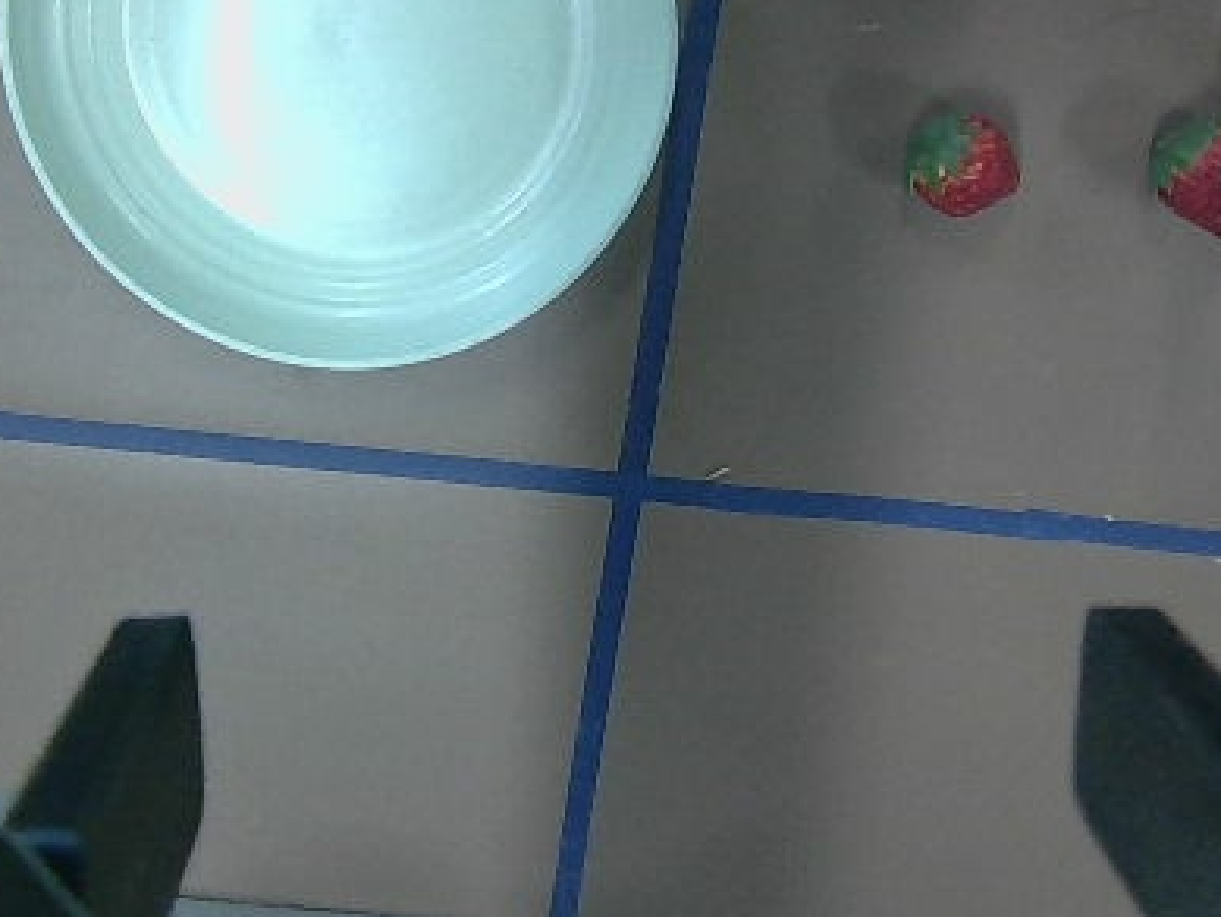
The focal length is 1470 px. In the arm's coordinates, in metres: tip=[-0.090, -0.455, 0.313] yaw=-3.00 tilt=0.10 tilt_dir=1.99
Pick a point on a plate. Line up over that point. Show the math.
Plate: at (340, 23)
Where the gripper would land: (561, 116)
Error right in the picture ≈ -0.067 m
Error up in the picture ≈ 0.029 m
Picture right, in the arm's axes = (cos(yaw), sin(yaw)) = (cos(-3.00), sin(-3.00)) = (-0.990, -0.141)
Picture up, in the arm's axes = (-sin(yaw), cos(yaw)) = (0.141, -0.990)
Move = error right × picture right + error up × picture up = -0.067 × (-0.990, -0.141) + 0.029 × (0.141, -0.990) = (0.070, -0.019) m
New position = tip + move = (-0.090, -0.455) + (0.070, -0.019) = (-0.020, -0.474) m
Length of the move = √(0.070² + (-0.019)²) = 0.073 m
Already lined up (within 0.02 m)? 0.073 ≥ 0.02, so no
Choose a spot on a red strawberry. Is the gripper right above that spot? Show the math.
Red strawberry: at (962, 164)
Where the gripper would land: (561, 116)
Error right in the picture ≈ 0.119 m
Error up in the picture ≈ -0.014 m
Picture right, in the arm's axes = (cos(yaw), sin(yaw)) = (cos(-3.00), sin(-3.00)) = (-0.990, -0.141)
Picture up, in the arm's axes = (-sin(yaw), cos(yaw)) = (0.141, -0.990)
Move = error right × picture right + error up × picture up = 0.119 × (-0.990, -0.141) + (-0.014) × (0.141, -0.990) = (-0.120, -0.003) m
New position = tip + move = (-0.090, -0.455) + (-0.120, -0.003) = (-0.210, -0.458) m
Length of the move = √((-0.120)² + (-0.003)²) = 0.120 m
Lined up (within 0.02 m)? 0.120 ≥ 0.02, so no
